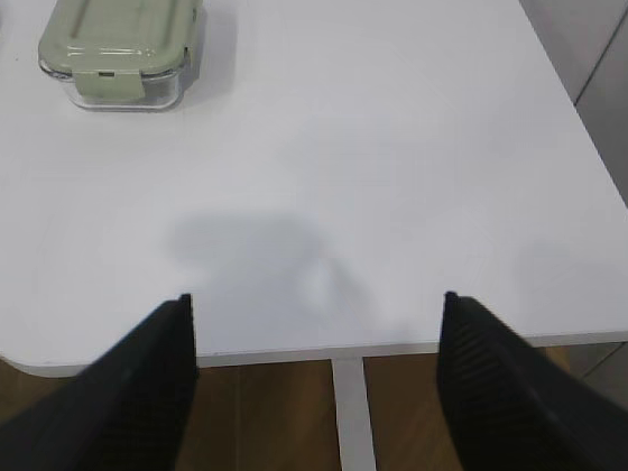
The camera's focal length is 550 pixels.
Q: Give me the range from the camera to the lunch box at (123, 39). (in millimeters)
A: 378 millimeters
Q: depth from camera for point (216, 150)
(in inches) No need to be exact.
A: 16 inches
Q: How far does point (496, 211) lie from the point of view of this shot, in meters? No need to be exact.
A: 0.39 meters
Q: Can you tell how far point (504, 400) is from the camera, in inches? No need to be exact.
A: 3 inches
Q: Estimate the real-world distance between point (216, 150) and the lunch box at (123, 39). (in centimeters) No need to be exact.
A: 10 centimeters
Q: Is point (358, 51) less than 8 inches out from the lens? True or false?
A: false
